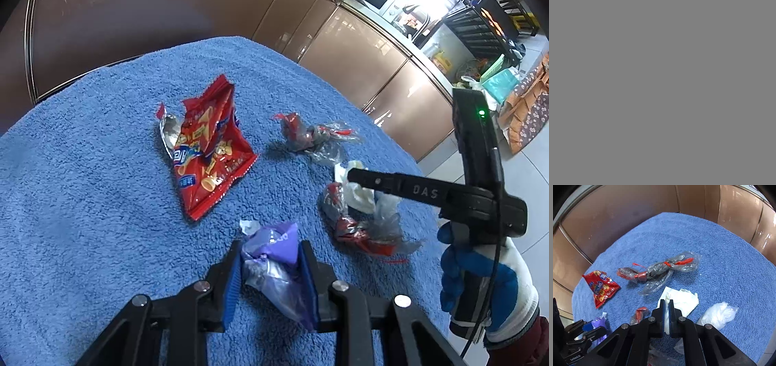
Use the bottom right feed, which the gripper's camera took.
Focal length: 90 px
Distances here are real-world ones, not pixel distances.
How distant is point (682, 244) from point (724, 275)? Reply in plain English.
Answer: ~11.6 centimetres
Could you check if point (682, 244) is closer to the camera than 10 centimetres? Write 1 for yes and 0 for no.
Answer: 0
Tell me if the white paper tissue seen at (682, 300) is nearer to the camera than 30 centimetres. Write 1 for yes and 0 for no.
Answer: 1
Any idea how far point (620, 254) is from the white paper tissue seen at (682, 300)? Reply in plain English.
Answer: approx 21.2 centimetres
Which one's nearer, point (610, 303) or point (620, 254)? Reply in plain English.
Answer: The closer one is point (610, 303).
What's the distance from my viewpoint to point (670, 339)? Reply in plain English.
Answer: It's about 10.7 centimetres away.
